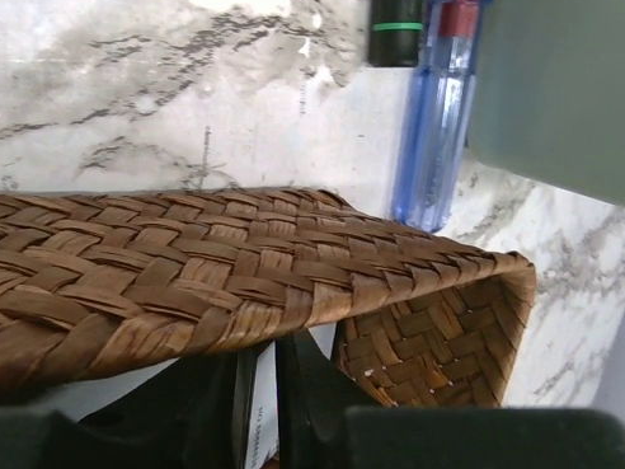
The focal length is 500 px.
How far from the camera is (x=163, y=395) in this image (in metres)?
0.083

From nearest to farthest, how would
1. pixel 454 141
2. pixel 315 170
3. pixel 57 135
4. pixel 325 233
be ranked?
pixel 57 135, pixel 325 233, pixel 315 170, pixel 454 141

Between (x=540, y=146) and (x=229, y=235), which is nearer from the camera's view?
(x=229, y=235)

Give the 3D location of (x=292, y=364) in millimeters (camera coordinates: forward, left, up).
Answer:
(103, 4, -27)

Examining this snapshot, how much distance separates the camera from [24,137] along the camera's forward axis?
0.113m

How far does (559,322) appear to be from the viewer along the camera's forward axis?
1.506 ft

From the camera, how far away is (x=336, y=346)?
20.2 centimetres

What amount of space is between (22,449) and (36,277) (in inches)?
2.28

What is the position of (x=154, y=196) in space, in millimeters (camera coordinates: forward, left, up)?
(138, 45, 11)

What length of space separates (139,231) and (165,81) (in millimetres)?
45

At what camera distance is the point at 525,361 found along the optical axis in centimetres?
42.0

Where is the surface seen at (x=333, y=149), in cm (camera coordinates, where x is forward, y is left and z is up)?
(18.8, -0.8, 3.1)

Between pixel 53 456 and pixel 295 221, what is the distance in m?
0.111

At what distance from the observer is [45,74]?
11.3 centimetres

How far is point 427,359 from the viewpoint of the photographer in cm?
18.3

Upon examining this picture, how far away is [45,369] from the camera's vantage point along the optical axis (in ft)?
0.226

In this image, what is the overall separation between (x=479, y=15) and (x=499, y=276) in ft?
0.334

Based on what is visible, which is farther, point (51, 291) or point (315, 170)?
point (315, 170)

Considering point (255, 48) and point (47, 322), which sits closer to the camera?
point (47, 322)

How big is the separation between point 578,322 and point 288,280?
0.487 metres

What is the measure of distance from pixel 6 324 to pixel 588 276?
513 millimetres

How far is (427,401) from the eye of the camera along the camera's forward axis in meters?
0.182

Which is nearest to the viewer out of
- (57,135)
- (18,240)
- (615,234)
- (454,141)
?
(18,240)
